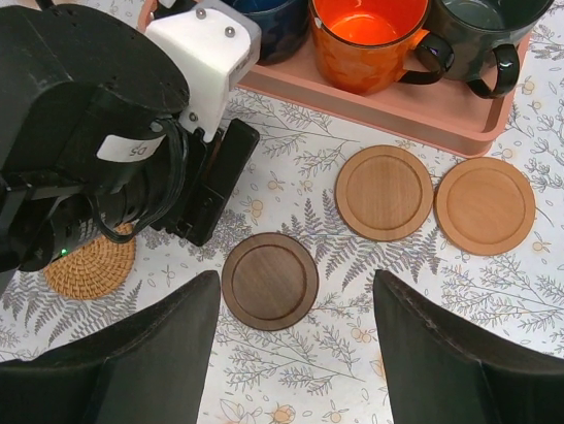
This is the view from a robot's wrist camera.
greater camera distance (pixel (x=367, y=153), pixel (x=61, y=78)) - Pixel (x=367, y=153)
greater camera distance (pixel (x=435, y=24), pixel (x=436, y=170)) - Pixel (x=436, y=170)
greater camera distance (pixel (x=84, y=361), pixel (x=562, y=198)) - Pixel (x=562, y=198)
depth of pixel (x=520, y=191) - 36 cm
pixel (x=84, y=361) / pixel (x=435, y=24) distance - 31 cm
